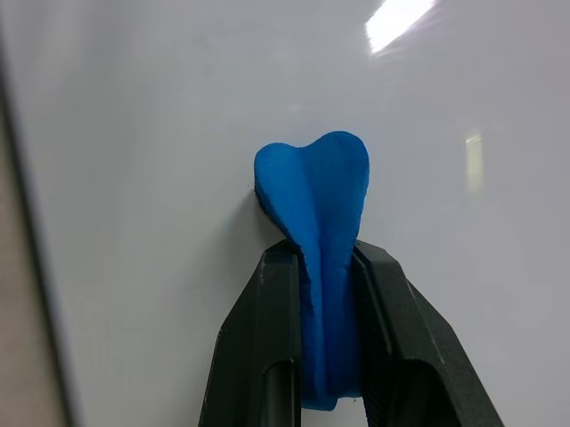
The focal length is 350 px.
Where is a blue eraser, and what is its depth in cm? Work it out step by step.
Pixel: (312, 187)
Edges: (306, 146), (354, 395)
Size in pixels = sqrt((354 - 306)**2 + (395 - 146)**2) = 254 px
Physical size ~ 6.7 cm
Distance from the camera = focal length * physical size / size in pixels = 350 * 6.7 / 254 = 9.2 cm
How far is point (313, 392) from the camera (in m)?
0.07
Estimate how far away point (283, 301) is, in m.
0.07
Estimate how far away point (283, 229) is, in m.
0.09
